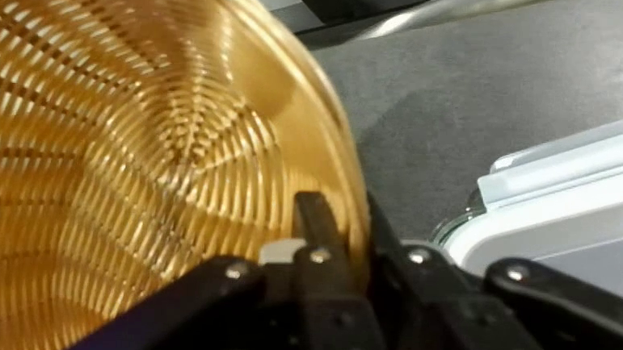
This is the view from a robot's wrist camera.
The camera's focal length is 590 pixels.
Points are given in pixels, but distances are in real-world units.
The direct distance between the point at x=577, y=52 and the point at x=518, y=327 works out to 247 millimetres.
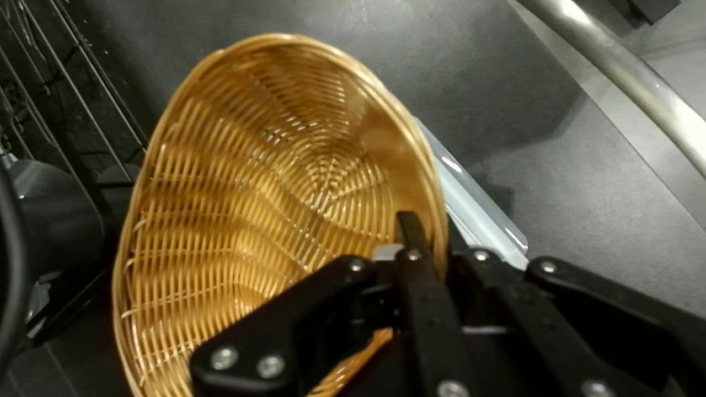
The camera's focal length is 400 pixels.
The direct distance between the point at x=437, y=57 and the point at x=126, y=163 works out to 263 millimetres.
